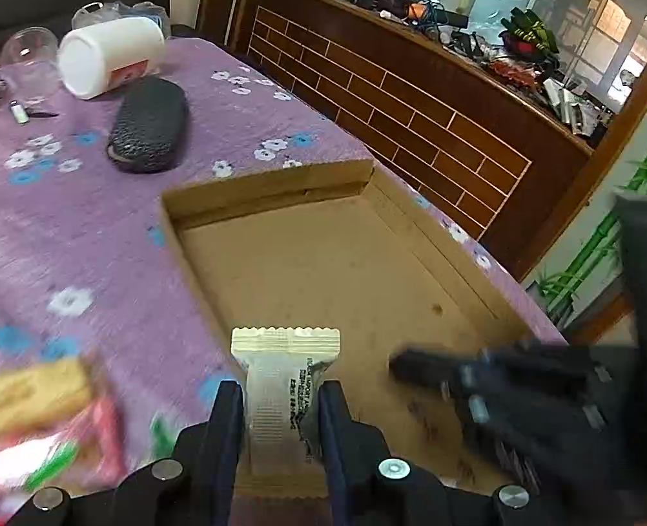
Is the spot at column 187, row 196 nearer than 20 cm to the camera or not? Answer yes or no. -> No.
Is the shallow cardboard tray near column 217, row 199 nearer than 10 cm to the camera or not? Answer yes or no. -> No.
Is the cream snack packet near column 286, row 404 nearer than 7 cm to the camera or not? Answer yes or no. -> No.
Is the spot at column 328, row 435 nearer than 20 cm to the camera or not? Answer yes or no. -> Yes.
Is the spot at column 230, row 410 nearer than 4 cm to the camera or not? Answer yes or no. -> No.
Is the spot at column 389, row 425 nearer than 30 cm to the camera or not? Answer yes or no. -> Yes.
